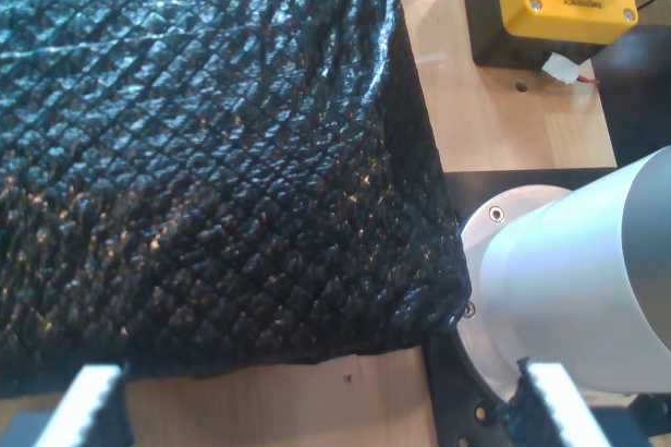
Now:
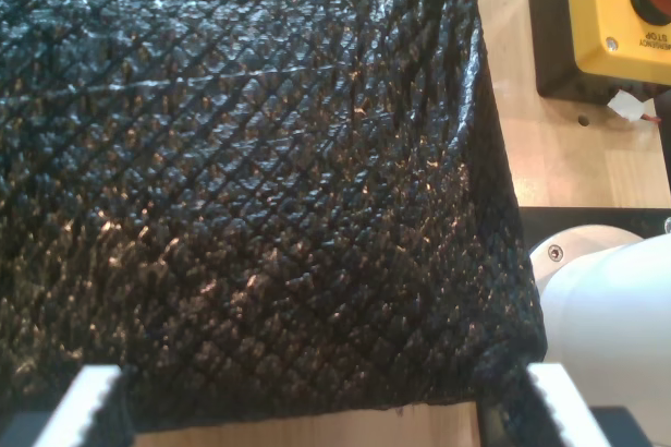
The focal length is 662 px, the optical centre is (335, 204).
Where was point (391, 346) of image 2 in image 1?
[308, 293]
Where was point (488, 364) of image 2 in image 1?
[409, 307]
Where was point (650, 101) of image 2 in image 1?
[587, 64]
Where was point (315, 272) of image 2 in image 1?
[226, 223]
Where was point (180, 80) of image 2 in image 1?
[83, 45]
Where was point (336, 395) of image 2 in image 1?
[253, 344]
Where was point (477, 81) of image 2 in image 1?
[393, 38]
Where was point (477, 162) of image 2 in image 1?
[393, 115]
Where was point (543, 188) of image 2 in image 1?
[482, 153]
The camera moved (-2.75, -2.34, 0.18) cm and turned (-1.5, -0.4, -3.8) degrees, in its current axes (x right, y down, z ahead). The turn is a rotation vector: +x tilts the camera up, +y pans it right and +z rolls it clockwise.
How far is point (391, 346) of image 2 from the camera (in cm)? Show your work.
In image 1: (308, 293)
Lens distortion: small
Without the rotation = (308, 293) rotated by (1.5, 0.4, 3.8) degrees = (307, 274)
Shift in x = 307 - 391 = -84 px
Pixels from centre = 307 - 335 = -28 px
Depth = (focal length * move right - pixels from centre * move ahead) / shift = (662 * (-2.75) - (-28) * 0.18) / (-84) = (-1820.5 - (-5.04)) / (-84) = -1815.46 / (-84) = 21.6 cm
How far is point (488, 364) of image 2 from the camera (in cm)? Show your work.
In image 1: (409, 307)
Lens distortion: small
Without the rotation = (409, 307) rotated by (1.5, 0.4, 3.8) degrees = (407, 294)
Shift in x = 407 - 488 = -81 px
Pixels from centre = 407 - 335 = 72 px
Depth = (focal length * move right - pixels from centre * move ahead) / shift = (662 * (-2.75) - 72 * 0.18) / (-81) = (-1820.5 - 12.96) / (-81) = -1833.46 / (-81) = 22.6 cm
